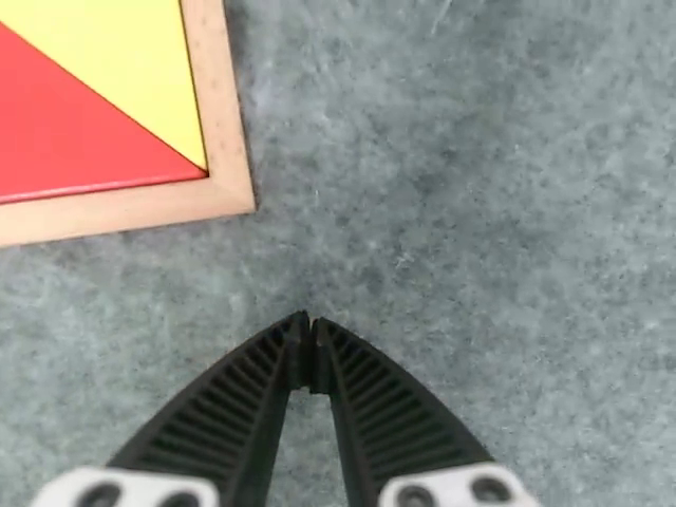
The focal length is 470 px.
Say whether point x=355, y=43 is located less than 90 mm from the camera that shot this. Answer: No.
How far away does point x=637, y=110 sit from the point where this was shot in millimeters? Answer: Approximately 146 mm.
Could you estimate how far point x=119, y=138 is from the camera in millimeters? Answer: Approximately 117 mm.
